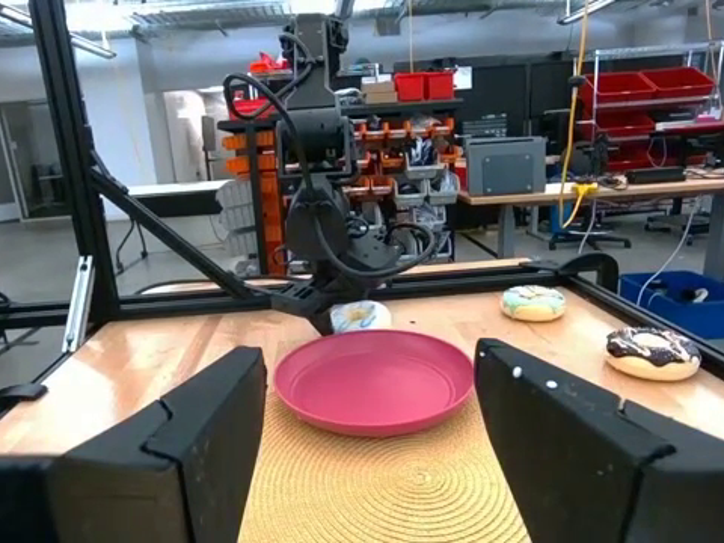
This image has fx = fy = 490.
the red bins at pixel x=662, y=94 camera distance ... 353 centimeters
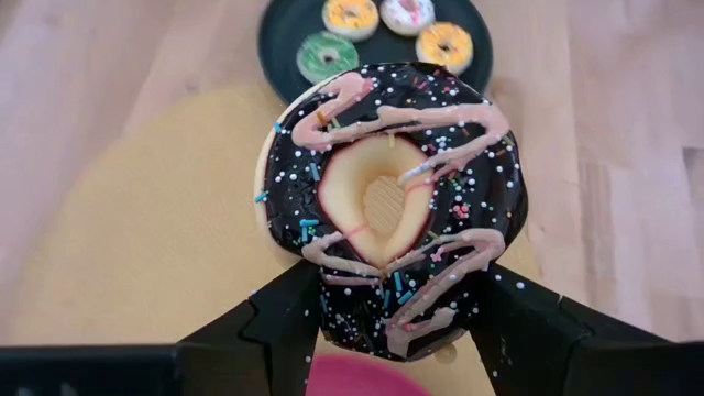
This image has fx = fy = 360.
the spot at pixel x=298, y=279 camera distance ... 9 centimeters
